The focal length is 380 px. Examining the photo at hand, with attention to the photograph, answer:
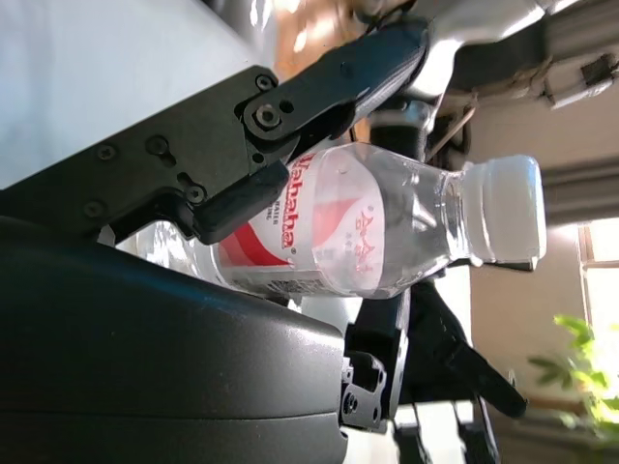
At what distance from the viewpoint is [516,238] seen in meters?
0.105

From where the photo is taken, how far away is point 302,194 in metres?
0.130

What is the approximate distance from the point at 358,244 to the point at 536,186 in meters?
0.053

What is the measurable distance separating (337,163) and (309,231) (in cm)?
2.5

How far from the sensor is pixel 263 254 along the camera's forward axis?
13.6cm

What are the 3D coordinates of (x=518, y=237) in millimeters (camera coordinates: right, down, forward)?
(56, 1, 105)

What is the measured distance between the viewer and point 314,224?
4.94 inches

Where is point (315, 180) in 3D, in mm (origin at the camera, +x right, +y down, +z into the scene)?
(-1, -18, 129)

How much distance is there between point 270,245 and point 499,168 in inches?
3.01

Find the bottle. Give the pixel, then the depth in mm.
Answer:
(368, 242), 121 mm

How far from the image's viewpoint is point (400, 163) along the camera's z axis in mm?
126

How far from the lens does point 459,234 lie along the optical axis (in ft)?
0.373

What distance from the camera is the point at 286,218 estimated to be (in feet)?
0.429

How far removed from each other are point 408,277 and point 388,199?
28 millimetres

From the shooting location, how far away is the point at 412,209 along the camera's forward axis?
11.7cm
